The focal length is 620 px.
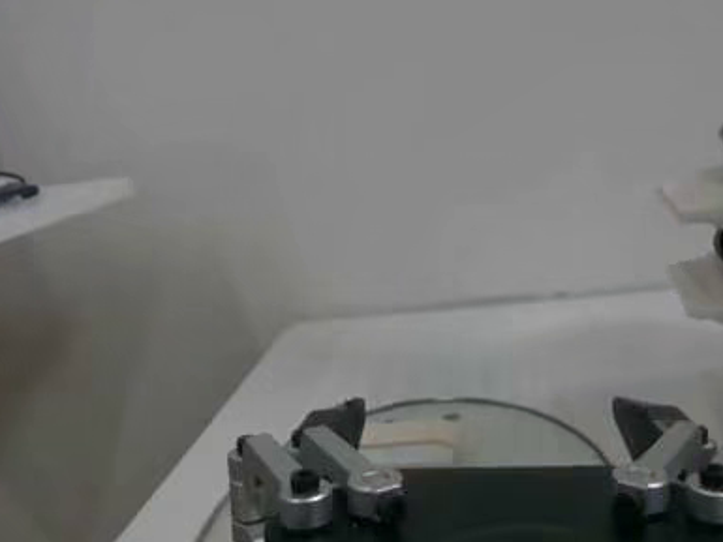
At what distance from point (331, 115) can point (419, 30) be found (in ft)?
0.440

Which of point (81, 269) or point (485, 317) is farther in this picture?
point (81, 269)

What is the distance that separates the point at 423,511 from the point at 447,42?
580 mm

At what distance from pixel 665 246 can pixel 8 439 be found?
3.019 feet

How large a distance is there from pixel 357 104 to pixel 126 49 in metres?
0.266

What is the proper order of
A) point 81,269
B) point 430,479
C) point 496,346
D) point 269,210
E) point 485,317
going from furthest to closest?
point 81,269 → point 269,210 → point 485,317 → point 496,346 → point 430,479

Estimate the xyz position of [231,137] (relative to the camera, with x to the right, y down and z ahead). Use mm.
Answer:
(-144, -153, 735)

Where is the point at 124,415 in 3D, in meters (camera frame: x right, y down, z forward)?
(-0.314, 0.195, 0.892)

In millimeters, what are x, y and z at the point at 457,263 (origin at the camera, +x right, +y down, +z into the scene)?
(115, -9, 722)

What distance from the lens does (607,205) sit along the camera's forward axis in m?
0.661

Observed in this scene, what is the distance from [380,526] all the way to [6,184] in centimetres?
59.4

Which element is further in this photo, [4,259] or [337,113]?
[4,259]

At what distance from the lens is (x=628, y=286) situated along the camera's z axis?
683 mm

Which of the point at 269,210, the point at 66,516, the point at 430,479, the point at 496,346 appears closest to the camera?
the point at 430,479

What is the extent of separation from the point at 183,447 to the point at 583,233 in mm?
607

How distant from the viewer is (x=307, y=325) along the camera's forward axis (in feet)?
2.507

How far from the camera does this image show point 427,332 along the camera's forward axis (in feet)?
2.223

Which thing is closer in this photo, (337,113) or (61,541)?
(337,113)

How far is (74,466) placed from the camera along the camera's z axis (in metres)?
0.940

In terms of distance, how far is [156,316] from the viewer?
831mm

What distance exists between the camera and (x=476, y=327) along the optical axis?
0.671 metres

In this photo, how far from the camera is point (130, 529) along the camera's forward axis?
0.459 m

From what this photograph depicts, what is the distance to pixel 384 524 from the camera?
157mm
